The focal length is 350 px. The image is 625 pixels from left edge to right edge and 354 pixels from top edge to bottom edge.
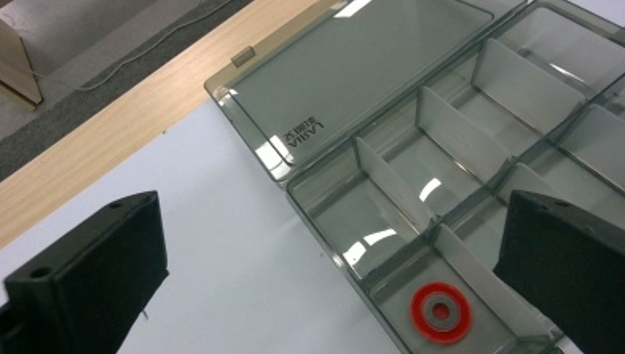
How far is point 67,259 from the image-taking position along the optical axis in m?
0.06

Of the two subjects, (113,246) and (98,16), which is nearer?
(113,246)

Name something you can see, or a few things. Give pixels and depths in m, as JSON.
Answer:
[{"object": "white divider", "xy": [477, 267], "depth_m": 0.161}]

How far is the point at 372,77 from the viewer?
0.839 ft

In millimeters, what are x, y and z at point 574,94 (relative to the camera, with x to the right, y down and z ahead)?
(131, -41, 175)

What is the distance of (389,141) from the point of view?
233 mm

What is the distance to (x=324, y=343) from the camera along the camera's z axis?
7.53 inches

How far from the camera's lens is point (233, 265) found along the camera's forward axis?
221 mm

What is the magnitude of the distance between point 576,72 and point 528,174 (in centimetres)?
10.6

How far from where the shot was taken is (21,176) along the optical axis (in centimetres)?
32.4

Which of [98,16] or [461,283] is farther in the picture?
[98,16]

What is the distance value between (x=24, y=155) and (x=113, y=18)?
2.311ft

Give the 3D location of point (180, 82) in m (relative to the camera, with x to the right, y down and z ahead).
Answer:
(-0.127, -0.092, 0.330)

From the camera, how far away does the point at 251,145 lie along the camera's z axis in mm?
242

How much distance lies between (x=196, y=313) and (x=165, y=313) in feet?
0.07

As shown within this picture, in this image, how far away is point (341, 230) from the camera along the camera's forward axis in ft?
0.71

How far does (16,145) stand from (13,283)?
1.64 meters

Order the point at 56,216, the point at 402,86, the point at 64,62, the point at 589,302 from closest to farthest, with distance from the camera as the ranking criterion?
the point at 589,302
the point at 402,86
the point at 56,216
the point at 64,62
